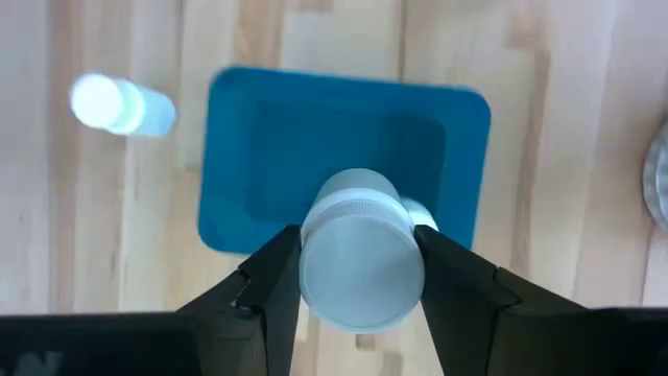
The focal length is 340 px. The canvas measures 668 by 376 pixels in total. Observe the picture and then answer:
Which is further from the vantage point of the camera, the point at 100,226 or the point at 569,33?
the point at 100,226

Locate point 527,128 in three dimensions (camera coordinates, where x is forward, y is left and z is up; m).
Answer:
(0.279, -0.161, 0.048)

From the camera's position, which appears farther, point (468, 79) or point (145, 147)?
point (145, 147)

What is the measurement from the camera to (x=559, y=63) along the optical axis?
0.900 feet

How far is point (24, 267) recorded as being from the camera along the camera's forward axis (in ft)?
1.049

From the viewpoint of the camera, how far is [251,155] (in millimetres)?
296

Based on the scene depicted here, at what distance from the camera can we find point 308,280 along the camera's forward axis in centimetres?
9.5

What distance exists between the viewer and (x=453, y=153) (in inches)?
10.82

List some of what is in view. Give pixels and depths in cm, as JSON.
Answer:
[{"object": "basket", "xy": [344, 146], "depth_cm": 29.0}, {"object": "cap", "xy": [362, 261], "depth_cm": 9.4}]

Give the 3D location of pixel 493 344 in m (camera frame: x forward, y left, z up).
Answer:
(0.063, -0.030, -0.029)

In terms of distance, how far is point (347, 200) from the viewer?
0.106 m

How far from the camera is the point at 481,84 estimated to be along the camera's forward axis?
28.0cm

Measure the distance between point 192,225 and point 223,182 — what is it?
0.247 feet

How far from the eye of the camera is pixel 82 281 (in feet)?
1.039

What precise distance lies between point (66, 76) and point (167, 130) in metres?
0.108

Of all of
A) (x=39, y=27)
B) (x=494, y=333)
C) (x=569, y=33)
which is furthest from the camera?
(x=39, y=27)

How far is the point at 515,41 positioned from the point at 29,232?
0.464 m

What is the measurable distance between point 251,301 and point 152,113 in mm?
251
